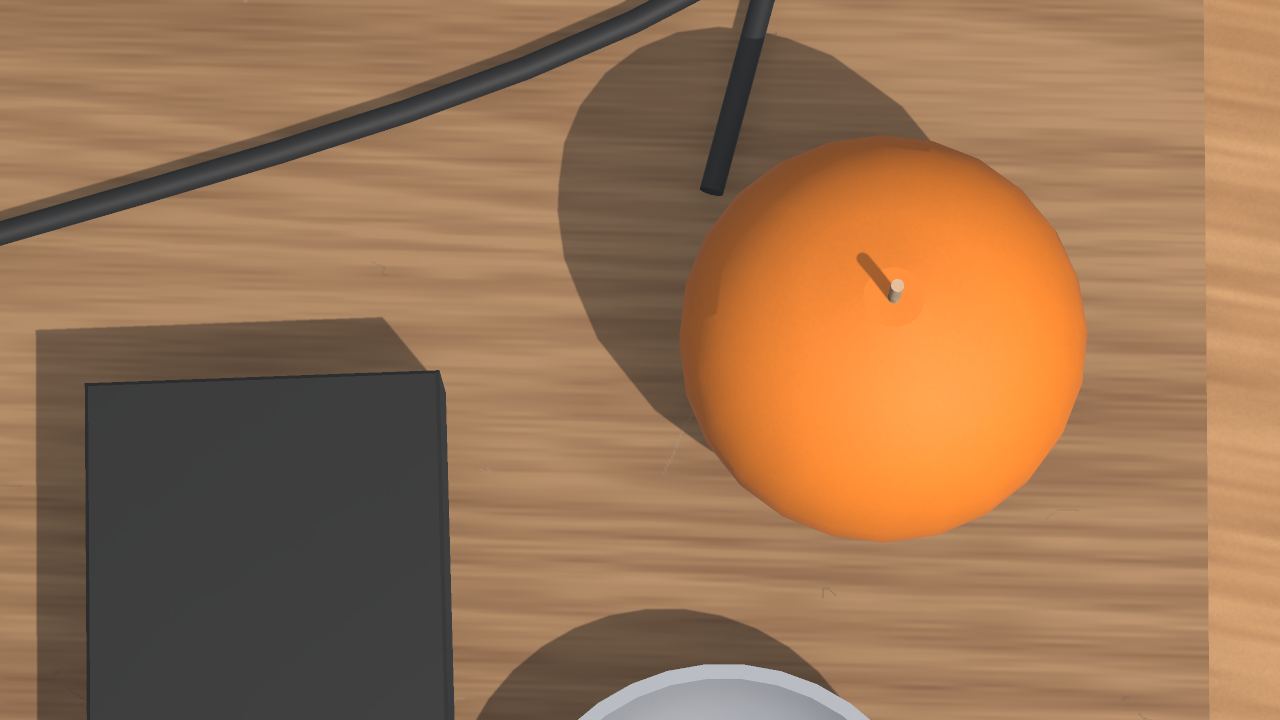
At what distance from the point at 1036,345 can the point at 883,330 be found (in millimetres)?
32

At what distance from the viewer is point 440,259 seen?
778 millimetres

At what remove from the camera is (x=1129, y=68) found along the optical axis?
0.786 metres

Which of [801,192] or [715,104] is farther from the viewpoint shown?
[715,104]

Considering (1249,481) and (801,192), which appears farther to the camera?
(1249,481)

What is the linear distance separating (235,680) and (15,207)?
0.395 ft

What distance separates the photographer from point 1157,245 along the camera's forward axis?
77.8 cm

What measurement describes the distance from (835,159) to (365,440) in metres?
0.114

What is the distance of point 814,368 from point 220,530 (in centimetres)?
13.1

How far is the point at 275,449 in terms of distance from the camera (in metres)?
0.744

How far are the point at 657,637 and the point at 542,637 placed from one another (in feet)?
0.079

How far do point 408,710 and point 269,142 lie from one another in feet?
0.431

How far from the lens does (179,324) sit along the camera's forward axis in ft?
2.544

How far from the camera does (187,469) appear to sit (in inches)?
29.26

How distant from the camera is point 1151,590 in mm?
763

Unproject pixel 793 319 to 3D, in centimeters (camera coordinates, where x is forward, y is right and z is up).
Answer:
(70.1, 3.0, 0.8)

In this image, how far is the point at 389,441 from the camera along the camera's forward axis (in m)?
0.744

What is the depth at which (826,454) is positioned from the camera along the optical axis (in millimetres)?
705

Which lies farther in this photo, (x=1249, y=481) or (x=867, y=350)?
(x=1249, y=481)

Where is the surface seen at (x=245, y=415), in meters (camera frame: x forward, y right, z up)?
(0.745, -0.081, -0.011)

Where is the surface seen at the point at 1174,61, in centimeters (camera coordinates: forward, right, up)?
(78.7, 11.6, 6.5)
